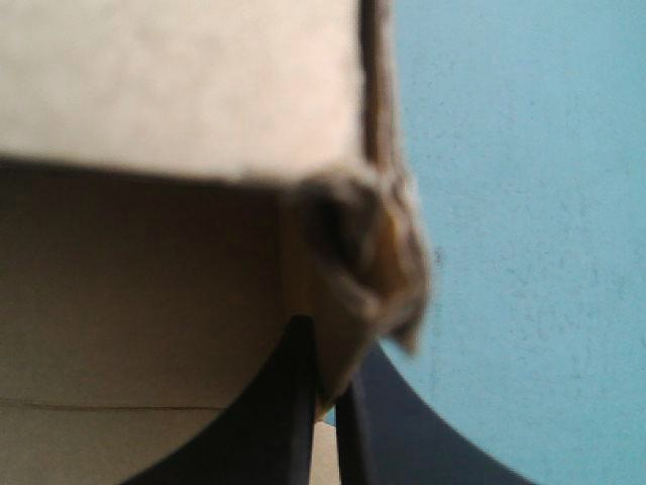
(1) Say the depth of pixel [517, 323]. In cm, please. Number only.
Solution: 25.1
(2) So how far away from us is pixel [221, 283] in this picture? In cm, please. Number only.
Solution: 19.5
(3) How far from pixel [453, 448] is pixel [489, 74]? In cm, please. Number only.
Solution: 28.2
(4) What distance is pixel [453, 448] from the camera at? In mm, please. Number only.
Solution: 69
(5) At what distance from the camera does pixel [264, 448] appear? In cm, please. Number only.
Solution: 6.7
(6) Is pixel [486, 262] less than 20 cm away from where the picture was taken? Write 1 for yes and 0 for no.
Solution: 0
